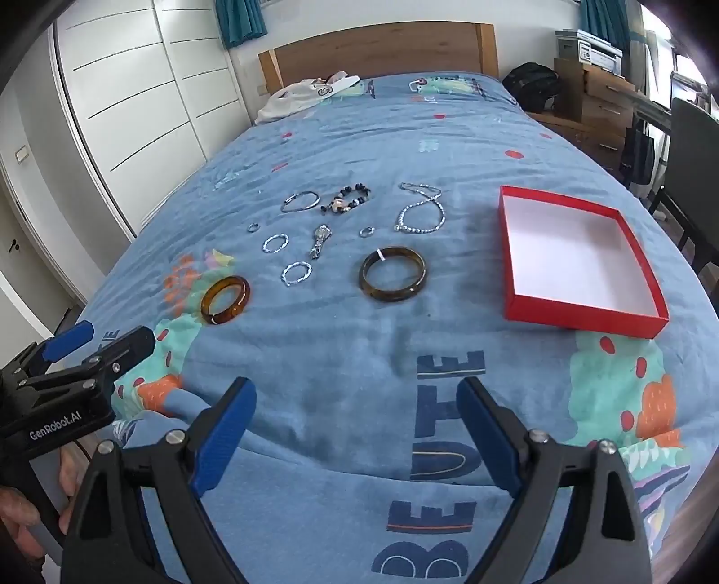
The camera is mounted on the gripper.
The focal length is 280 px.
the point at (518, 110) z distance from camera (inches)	33.4
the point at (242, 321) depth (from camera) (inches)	11.9
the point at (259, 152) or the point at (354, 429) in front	point at (354, 429)
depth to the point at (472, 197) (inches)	14.3
